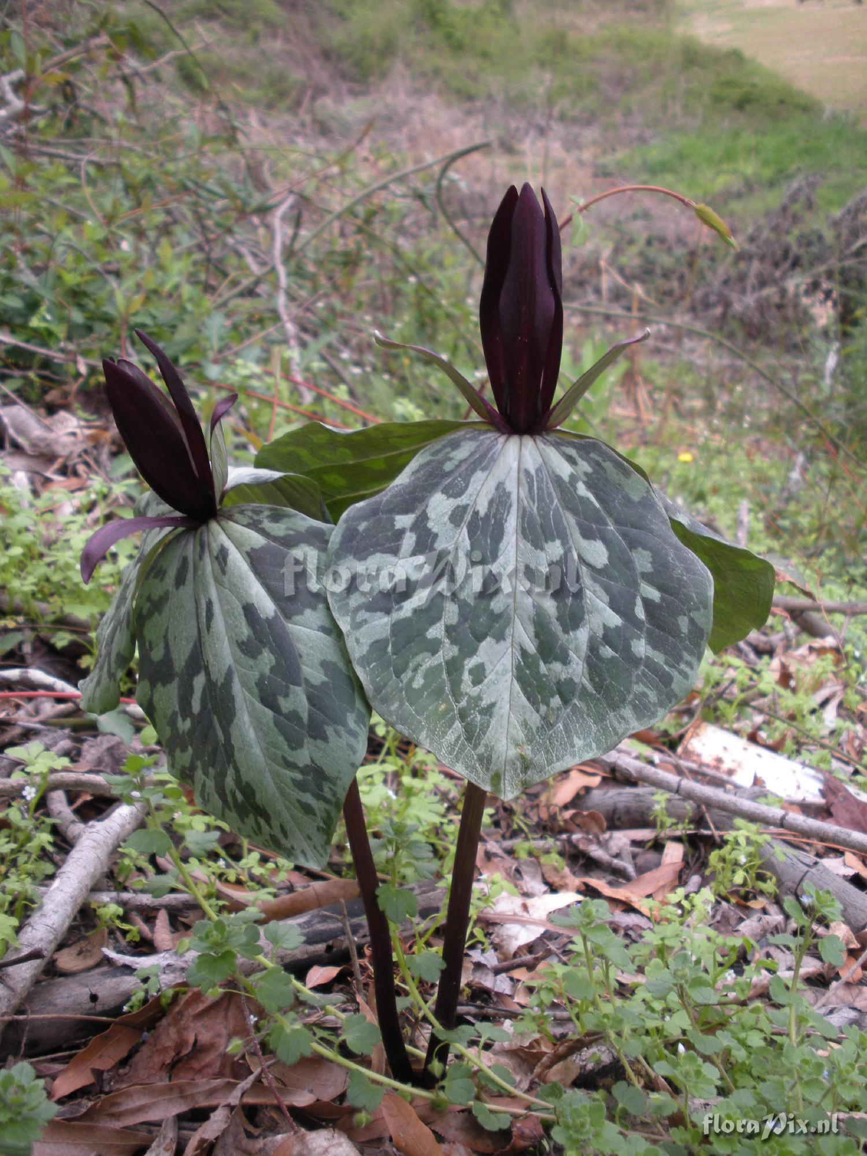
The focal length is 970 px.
<question>What does the mottled green leaf at (519,602) measure across? Tell me briefly.</question>
<answer>Looks like 9.7 cm.</answer>
<question>Along whichever side is longest, how long is the dark maroon flower bud at (157,447)? Tell me briefly.</question>
<answer>About 5.0 cm, I think.</answer>
<question>How wide is the dark maroon flower bud at (157,447) from the gripper's point of view? Answer in a sentence.</question>
<answer>It measures about 2.2 cm.</answer>
